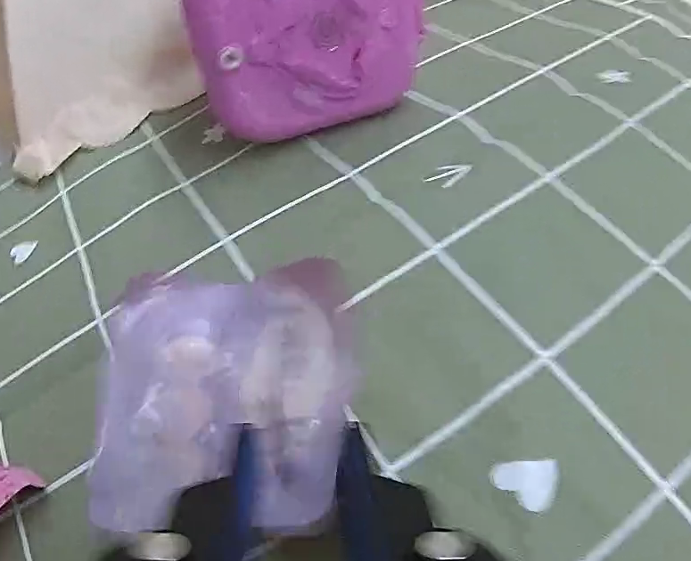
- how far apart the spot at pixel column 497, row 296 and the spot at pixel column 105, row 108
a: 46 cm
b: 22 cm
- b
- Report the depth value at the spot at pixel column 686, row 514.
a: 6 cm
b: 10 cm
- b
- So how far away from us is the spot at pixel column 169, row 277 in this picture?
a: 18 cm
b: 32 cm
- a
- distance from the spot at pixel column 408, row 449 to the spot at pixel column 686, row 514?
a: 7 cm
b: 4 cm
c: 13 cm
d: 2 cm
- a
